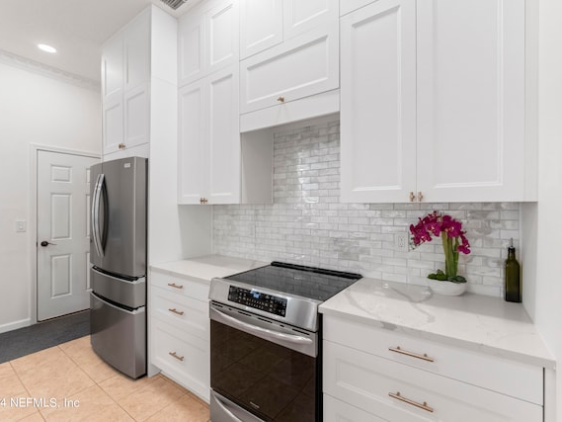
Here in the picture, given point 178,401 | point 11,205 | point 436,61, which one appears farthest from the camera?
point 11,205

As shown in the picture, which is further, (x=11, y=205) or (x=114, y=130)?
(x=11, y=205)

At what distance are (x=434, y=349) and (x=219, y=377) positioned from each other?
1.26m

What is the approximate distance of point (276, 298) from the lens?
1.44 meters

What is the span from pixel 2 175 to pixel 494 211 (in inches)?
172

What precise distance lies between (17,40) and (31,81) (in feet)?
1.81

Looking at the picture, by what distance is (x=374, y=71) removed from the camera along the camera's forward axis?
138 cm

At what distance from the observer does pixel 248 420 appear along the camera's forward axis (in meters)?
1.54

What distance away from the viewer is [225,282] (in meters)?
1.68

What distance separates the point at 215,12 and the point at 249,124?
96 centimetres

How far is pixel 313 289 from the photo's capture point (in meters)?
1.56

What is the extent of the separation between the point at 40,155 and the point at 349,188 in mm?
3652

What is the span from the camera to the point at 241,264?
89.7 inches

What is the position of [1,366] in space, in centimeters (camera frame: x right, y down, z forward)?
(-236, 131, 241)

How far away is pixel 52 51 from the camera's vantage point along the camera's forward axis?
2.99 meters

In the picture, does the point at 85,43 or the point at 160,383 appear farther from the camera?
the point at 85,43

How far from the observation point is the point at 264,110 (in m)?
1.81

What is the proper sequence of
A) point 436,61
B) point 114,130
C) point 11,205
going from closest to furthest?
1. point 436,61
2. point 114,130
3. point 11,205

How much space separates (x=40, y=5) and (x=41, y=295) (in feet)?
9.68

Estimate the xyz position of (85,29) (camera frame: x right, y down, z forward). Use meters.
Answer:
(-1.76, -1.64, 2.56)

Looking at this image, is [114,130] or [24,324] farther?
[24,324]

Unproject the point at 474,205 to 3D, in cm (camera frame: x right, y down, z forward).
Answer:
(102, -3, 145)

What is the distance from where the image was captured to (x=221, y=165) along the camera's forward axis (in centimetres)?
208
